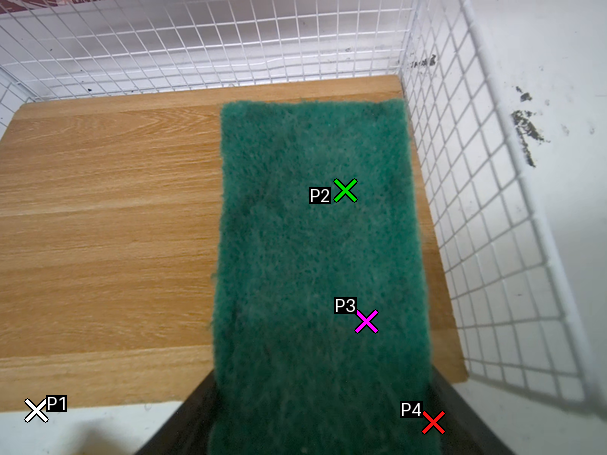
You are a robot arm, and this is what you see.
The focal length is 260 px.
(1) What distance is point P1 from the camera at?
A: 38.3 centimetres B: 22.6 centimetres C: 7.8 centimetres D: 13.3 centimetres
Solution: D
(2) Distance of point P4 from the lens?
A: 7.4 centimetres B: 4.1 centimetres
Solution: A
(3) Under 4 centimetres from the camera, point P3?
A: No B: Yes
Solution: A
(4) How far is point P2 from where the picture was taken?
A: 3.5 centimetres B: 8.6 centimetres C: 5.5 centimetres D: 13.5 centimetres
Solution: B
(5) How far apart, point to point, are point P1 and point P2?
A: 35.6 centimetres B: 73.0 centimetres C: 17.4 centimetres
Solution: C
